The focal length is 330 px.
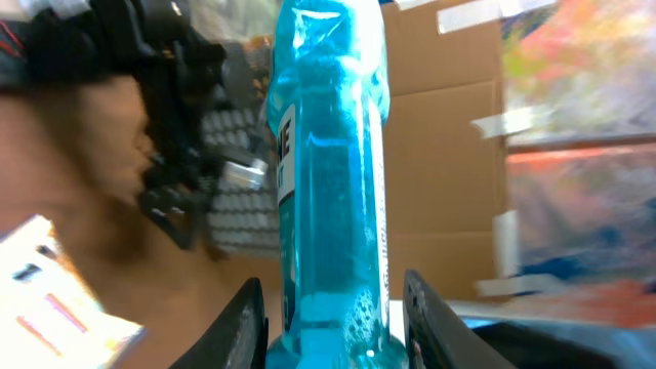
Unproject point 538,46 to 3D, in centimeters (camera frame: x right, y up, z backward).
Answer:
(45.6, 29.1, -70.4)

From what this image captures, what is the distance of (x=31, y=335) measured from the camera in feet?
1.23

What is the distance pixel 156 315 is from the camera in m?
0.56

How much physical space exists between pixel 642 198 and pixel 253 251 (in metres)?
0.84

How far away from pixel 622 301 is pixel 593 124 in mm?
448

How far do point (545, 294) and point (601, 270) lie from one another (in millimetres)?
137

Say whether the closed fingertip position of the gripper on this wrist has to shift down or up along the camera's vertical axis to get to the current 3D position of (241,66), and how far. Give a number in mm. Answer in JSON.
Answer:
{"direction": "up", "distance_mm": 160}

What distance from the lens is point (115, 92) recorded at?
0.52 meters

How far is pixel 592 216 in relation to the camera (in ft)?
2.52

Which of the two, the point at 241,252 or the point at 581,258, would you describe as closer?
the point at 241,252

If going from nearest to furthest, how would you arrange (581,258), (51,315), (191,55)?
(191,55)
(51,315)
(581,258)

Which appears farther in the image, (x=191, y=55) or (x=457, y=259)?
(x=457, y=259)

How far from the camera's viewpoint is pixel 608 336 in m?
0.80

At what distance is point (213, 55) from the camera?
1.065ft

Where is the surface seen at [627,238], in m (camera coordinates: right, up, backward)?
(0.697, -0.127, -0.758)

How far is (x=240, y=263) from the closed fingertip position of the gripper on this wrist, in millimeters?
731

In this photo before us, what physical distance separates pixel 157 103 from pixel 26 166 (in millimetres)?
207

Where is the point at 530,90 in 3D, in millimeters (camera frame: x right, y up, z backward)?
(456, 205, -733)

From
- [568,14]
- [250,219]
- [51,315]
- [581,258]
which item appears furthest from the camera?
[581,258]

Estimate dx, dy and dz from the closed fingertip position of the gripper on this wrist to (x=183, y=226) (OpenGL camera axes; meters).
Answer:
(-0.156, -0.013, -0.273)

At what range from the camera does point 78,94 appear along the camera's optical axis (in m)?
0.47

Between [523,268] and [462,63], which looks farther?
[523,268]

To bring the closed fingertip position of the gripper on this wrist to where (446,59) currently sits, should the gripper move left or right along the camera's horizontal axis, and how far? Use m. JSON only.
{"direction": "right", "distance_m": 0.280}

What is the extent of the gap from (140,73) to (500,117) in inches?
28.93

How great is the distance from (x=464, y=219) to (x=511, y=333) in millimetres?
326

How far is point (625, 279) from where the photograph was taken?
30.91 inches

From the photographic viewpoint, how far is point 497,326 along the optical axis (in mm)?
900
